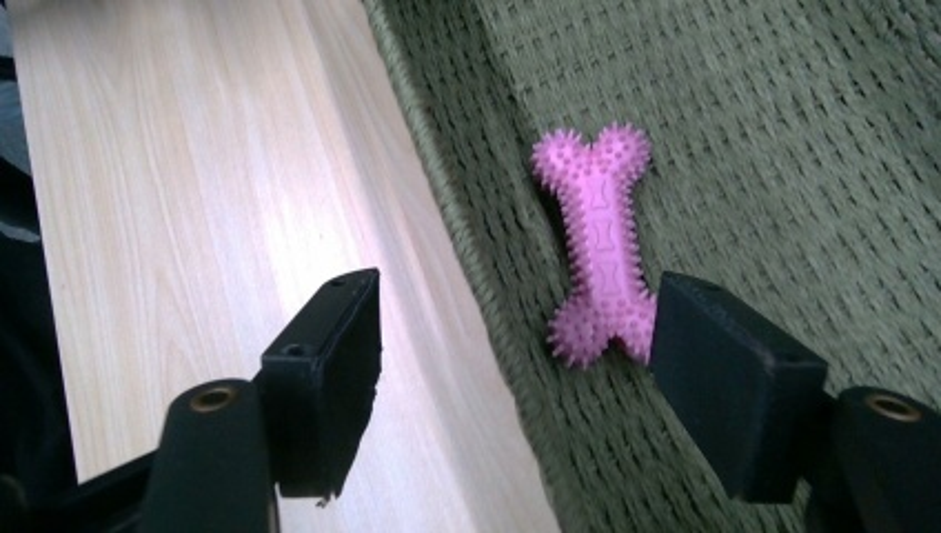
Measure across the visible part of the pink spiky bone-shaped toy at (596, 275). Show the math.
Physical size ≈ 10.2 cm
Edges: (590, 144), (600, 355)
Size in pixels = sqrt((600 - 590)^2 + (355 - 144)^2) = 211 px
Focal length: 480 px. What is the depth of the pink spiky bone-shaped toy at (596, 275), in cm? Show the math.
Depth = focal length * physical size / size in pixels = 480 * 10.2 / 211 = 23.2 cm
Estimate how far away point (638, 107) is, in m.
0.270
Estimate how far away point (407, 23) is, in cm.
29.5
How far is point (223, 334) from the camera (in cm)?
27.2
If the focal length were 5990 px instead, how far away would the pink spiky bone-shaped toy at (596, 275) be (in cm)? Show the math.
Depth = focal length * physical size / size in pixels = 5990 * 10.2 / 211 = 289.6 cm
